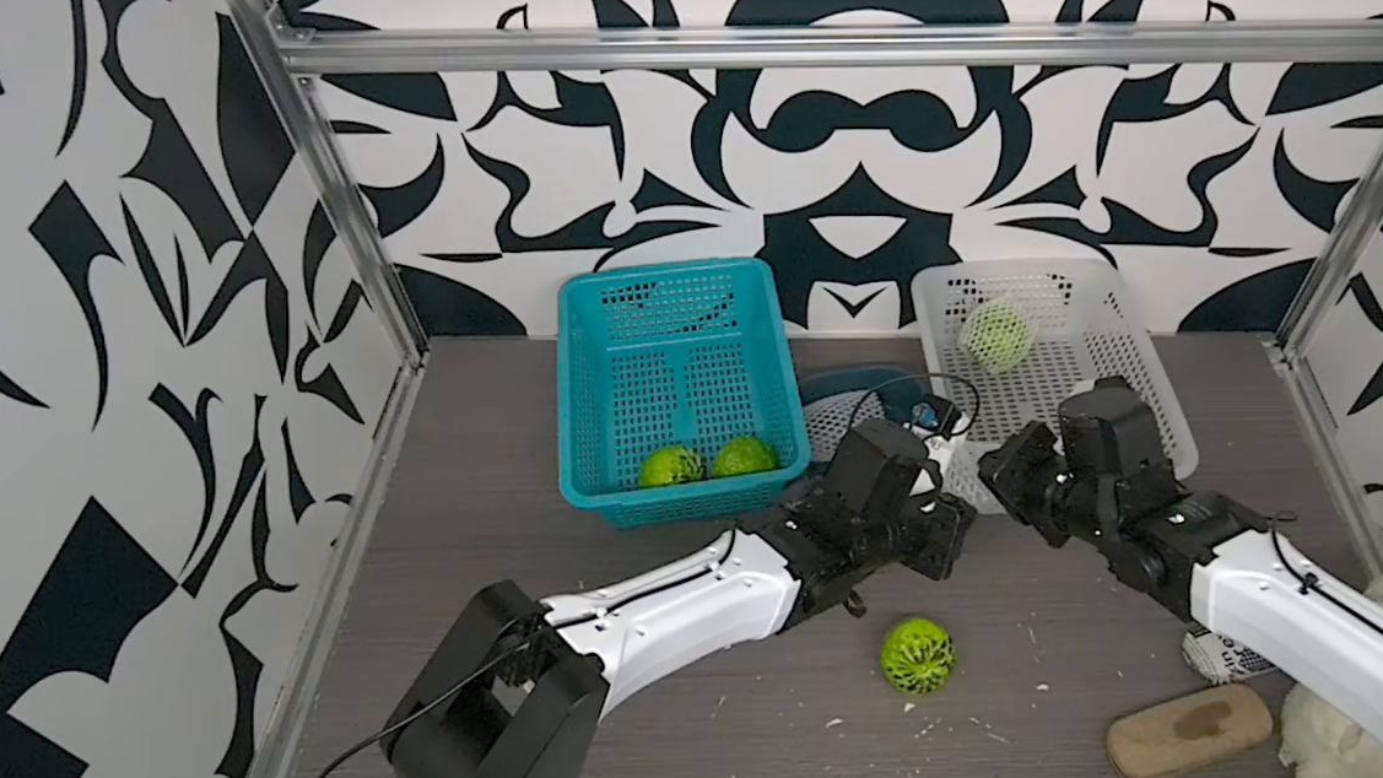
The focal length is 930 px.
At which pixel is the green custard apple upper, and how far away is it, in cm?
(917, 658), 88.0 cm
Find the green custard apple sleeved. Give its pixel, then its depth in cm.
(997, 338), 113.1 cm
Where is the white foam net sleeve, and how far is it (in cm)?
(997, 334), 112.8 cm
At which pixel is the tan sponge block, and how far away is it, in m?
(1146, 741), 0.861 m
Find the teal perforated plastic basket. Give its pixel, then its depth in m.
(653, 357), 1.201 m
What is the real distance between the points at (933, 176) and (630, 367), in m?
0.446
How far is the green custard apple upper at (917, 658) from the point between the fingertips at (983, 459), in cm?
19.8
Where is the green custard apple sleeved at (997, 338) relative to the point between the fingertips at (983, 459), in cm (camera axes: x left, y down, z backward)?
-6.4, -14.1, -26.4
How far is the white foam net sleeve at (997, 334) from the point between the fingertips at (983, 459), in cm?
30.5
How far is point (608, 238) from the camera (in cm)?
115.5
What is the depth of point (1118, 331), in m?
1.137
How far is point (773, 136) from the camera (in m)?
1.047
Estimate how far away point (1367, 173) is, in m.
1.075
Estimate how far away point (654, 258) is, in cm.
115.2
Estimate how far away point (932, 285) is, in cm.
116.5
